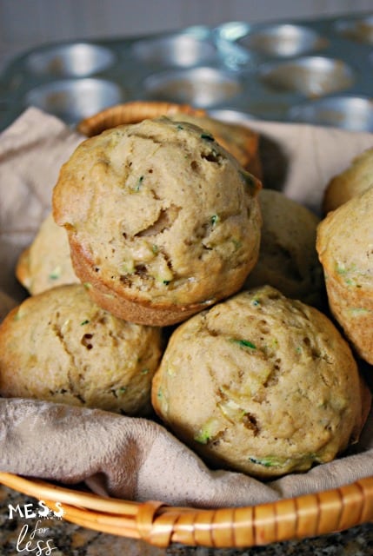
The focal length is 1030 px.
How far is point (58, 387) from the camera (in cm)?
36.6
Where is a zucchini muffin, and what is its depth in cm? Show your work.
Location: (262, 385)
Opposite edges: (161, 364), (368, 406)
Size in pixels = sqrt((368 - 161)^2 + (406 - 364)^2) = 211 px
Actual size: about 7.0 cm
Distance from the camera = focal length * actual size / size in pixels = 1030 * 7.0 / 211 = 34.2 cm
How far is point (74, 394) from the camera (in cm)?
36.6
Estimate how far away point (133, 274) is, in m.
0.346
